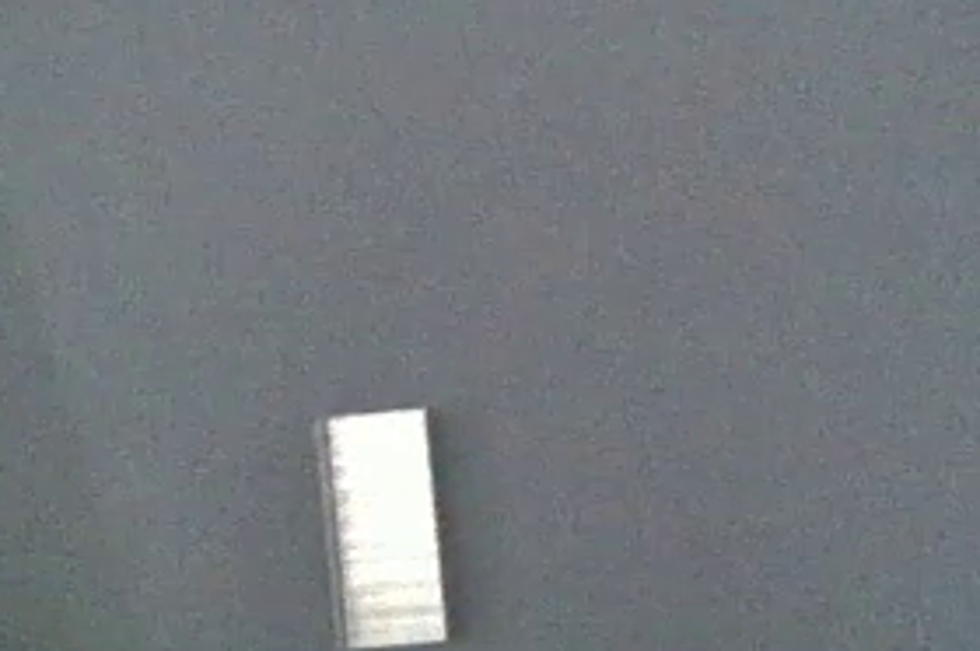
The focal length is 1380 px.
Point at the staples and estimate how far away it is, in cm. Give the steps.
Pixel: (386, 526)
Endpoints: (375, 415), (396, 645)
Size in the image = √((396 - 375)² + (645 - 415)²) = 231 px
True size ≈ 2.5 cm
Depth = focal length × true size / size in the image = 1380 × 2.5 / 231 = 14.9 cm
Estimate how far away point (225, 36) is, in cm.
15.9
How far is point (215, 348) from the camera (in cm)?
15.6
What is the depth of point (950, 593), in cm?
15.4
